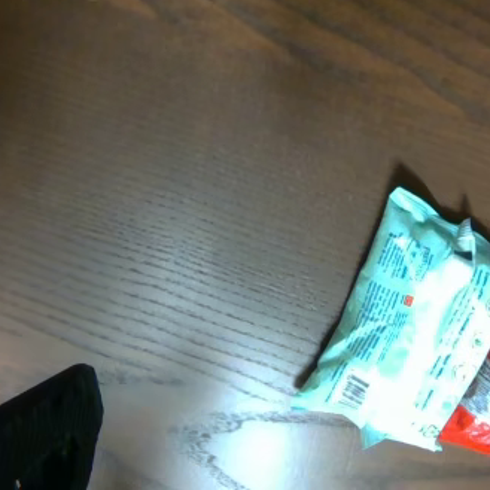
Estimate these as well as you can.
Query: Turned upside down by a half turn, would the image show the barcode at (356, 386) in its left half? Format: JSON
Result: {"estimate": "yes"}
Query: In a swap of the barcode and the pale green packet at (438, 288), is the barcode's trip across the image toward the left or right? Format: JSON
Result: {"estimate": "right"}
